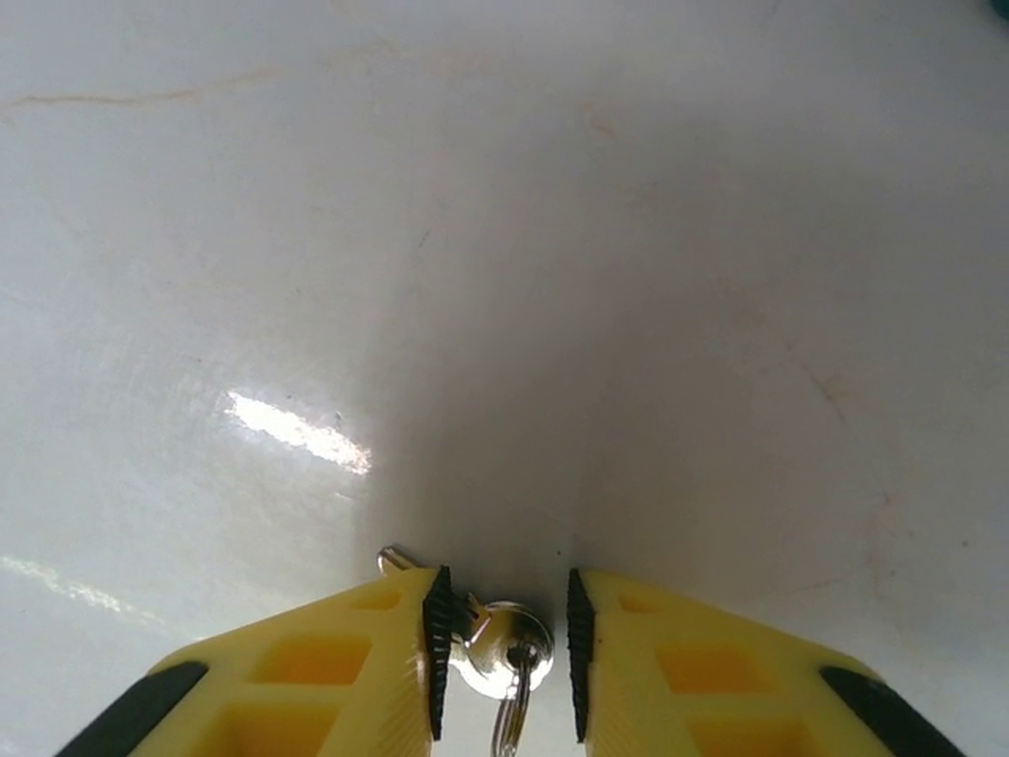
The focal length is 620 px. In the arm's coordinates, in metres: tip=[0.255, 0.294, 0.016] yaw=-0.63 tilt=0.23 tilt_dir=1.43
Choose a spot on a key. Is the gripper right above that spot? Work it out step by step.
Key: at (500, 644)
Spot straight below the gripper: (510, 599)
Offset right in the picture: about -0.001 m
Offset up in the picture: about -0.007 m
Picture right, in the arm's axes = (cos(yaw), sin(yaw)) = (cos(-0.63), sin(-0.63)) = (0.808, -0.589)
Picture up, in the arm's axes = (-sin(yaw), cos(yaw)) = (0.589, 0.808)
Move = offset right * picture right + offset up * picture up = -0.001 * (0.808, -0.589) + (-0.007) * (0.589, 0.808) = (-0.005, -0.005) m
Goal = tip + move = (0.255, 0.294) + (-0.005, -0.005) = (0.250, 0.289) m
Length of the move = sqrt((-0.005)^2 + (-0.005)^2) = 0.007 m
Lined up (within 0.02 m)? 0.007 < 0.02, so yes
